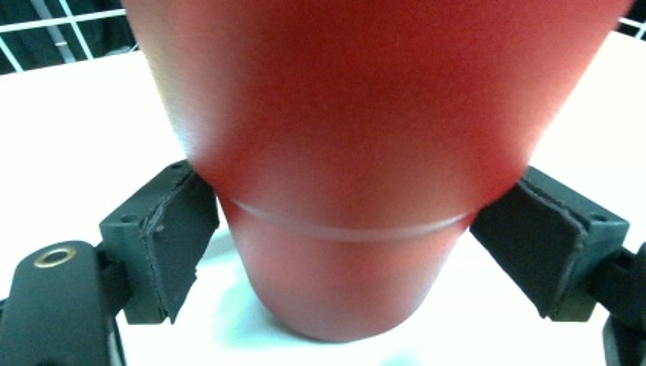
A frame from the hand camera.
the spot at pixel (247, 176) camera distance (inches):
2.2
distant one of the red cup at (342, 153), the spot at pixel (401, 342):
spot at pixel (401, 342)
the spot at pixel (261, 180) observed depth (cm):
5.4
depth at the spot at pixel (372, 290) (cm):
8.3
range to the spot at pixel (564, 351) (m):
0.117
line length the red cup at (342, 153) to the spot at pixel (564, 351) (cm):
12.6
